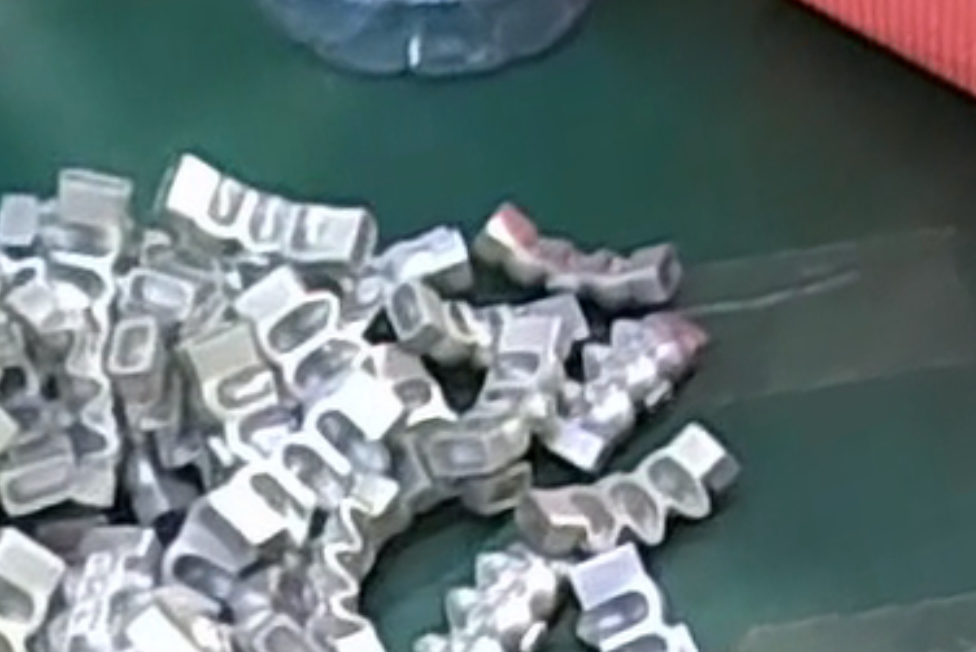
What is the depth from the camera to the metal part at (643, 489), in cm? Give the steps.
Opposite edges: (528, 545), (735, 457)
Real span across the line of sight ~ 4.8 cm
Span in pixels = sqrt((735 - 528)**2 + (545 - 457)**2) = 225 px
Focal length ~ 1810 px
Distance = focal length * real span / span in pixels = 1810 * 4.8 / 225 = 38.6 cm
